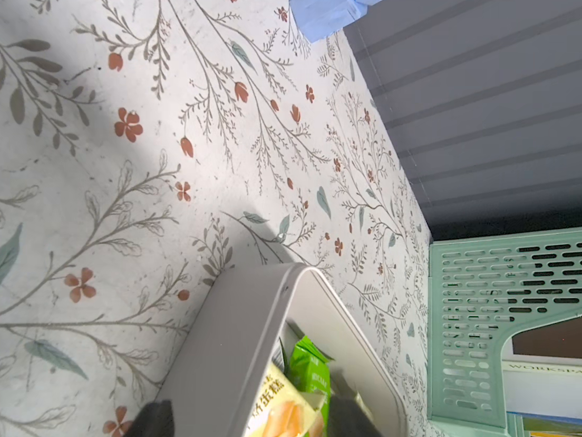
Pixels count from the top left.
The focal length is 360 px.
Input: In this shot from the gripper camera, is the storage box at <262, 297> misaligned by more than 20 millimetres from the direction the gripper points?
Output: yes
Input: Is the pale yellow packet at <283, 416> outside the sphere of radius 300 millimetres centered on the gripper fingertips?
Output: no
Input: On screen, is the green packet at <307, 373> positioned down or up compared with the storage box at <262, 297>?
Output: down
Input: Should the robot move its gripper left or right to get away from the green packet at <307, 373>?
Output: left
